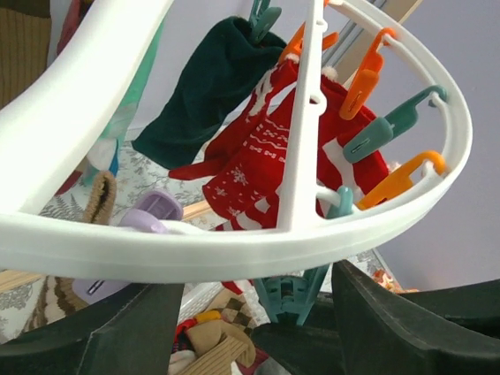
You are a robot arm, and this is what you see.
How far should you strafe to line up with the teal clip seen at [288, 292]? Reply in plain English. I need to move sideways to line up with the teal clip seen at [288, 292], and the move is 12 mm to the right.
